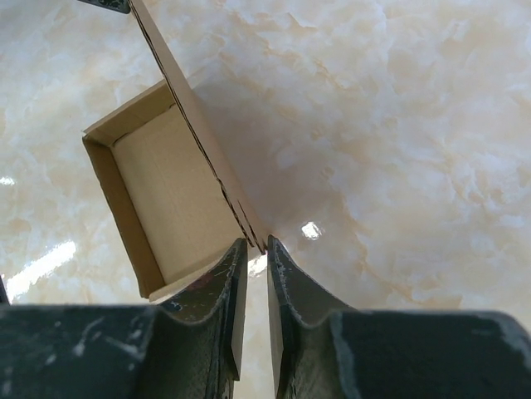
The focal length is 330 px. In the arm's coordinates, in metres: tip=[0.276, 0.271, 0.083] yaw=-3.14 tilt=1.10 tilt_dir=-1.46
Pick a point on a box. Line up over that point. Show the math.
Box: pixel (179, 205)
Where the gripper would land: (279, 255)
Gap right in the picture: about -0.073 m
Gap up in the picture: about 0.035 m
Picture right, in the arm's axes = (cos(yaw), sin(yaw)) = (cos(-3.14), sin(-3.14)) = (-1.000, -0.002)
Picture up, in the arm's axes = (-sin(yaw), cos(yaw)) = (0.002, -1.000)
Move = gap right * picture right + gap up * picture up = -0.073 * (-1.000, -0.002) + 0.035 * (0.002, -1.000) = (0.073, -0.035) m
New position = tip + move = (0.276, 0.271) + (0.073, -0.035) = (0.349, 0.236) m
Length of the move = sqrt(0.073^2 + (-0.035)^2) = 0.081 m
Lined up already (within 0.02 m)? 0.081 >= 0.02, so no
